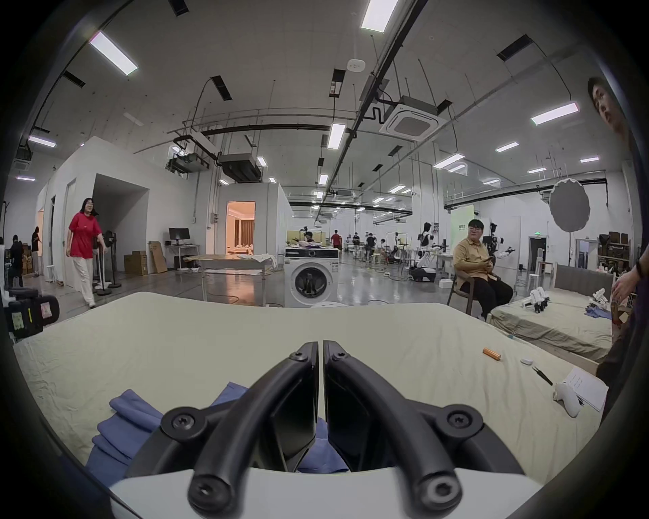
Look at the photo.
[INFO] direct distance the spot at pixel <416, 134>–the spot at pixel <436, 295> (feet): 11
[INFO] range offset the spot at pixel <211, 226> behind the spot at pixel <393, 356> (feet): 18
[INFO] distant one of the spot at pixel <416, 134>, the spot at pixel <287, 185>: spot at pixel <287, 185>
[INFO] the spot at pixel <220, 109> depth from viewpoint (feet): 14
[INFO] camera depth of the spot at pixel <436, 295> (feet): 11
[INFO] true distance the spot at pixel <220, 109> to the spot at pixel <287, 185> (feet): 16
